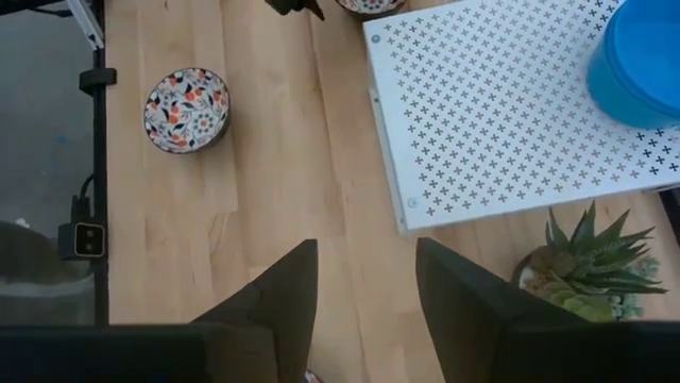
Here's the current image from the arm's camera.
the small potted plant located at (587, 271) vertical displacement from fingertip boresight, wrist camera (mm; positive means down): +123
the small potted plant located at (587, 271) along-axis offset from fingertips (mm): 176
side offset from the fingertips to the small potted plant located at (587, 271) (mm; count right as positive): +222
